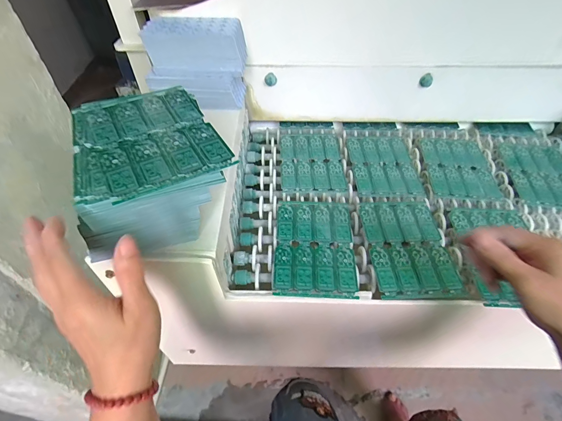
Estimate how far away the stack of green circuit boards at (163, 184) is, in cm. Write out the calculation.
Endpoints: (153, 91), (153, 251)
Physical size ≈ 18.5 cm
Apparent size = 251 − 91 = 160 px
Focal length ≈ 320 px
Depth = focal length × physical size ÷ apparent size = 320 × 18.5 ÷ 160 = 37.0 cm
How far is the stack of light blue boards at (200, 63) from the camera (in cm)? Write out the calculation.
Endpoints: (146, 51), (246, 51)
Physical size ≈ 17.4 cm
Apparent size = 246 − 146 = 100 px
Depth = focal length × physical size ÷ apparent size = 320 × 17.4 ÷ 100 = 55.7 cm
